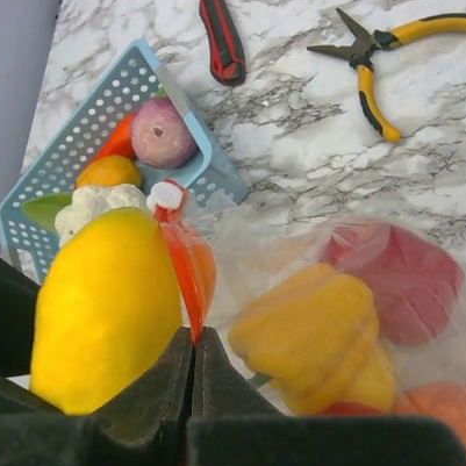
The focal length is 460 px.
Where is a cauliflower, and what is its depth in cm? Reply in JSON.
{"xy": [91, 200], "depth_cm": 48.3}
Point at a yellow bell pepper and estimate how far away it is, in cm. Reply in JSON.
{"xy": [308, 335], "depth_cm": 25.3}
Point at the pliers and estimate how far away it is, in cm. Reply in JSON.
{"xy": [357, 55], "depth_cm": 41.0}
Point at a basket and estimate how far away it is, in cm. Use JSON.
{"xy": [137, 73], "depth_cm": 51.0}
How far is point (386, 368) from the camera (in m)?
0.27
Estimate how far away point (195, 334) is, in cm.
13.7
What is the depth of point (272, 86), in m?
0.47
